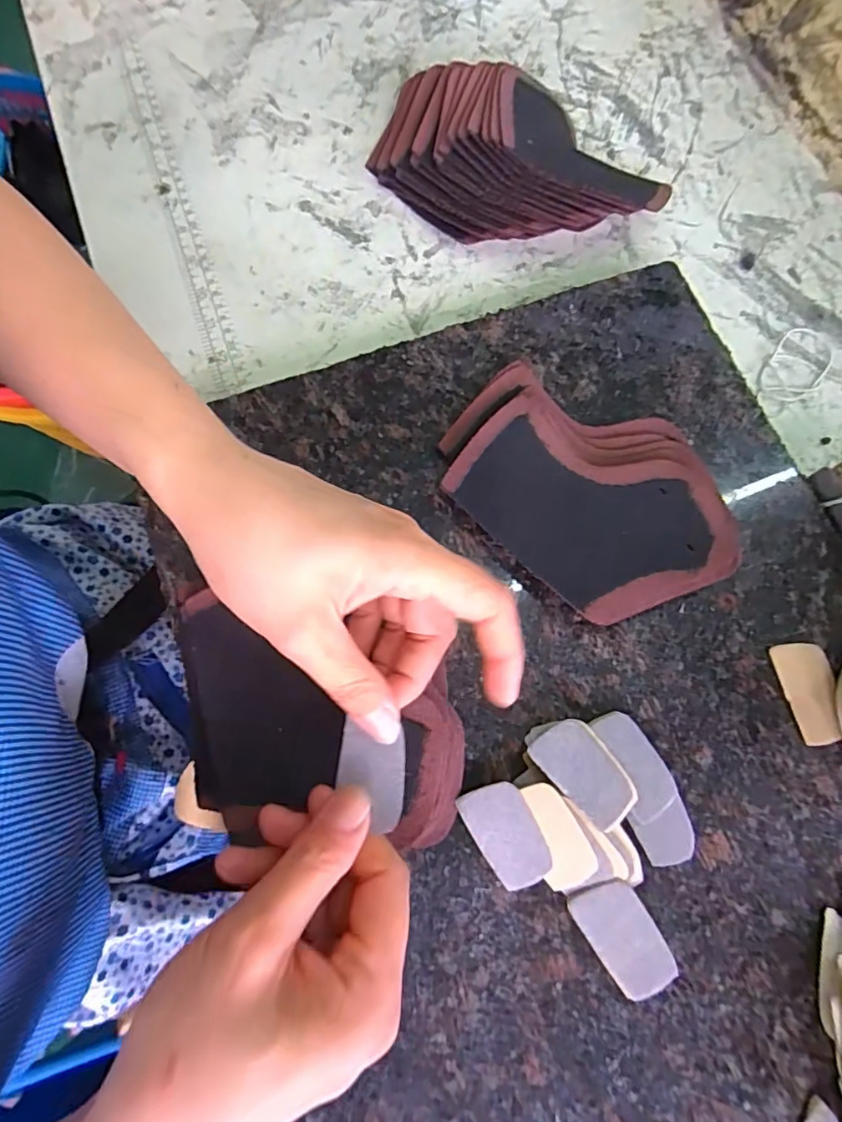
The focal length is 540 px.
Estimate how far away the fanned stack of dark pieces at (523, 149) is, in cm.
36.8
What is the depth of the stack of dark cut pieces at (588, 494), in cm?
29.6
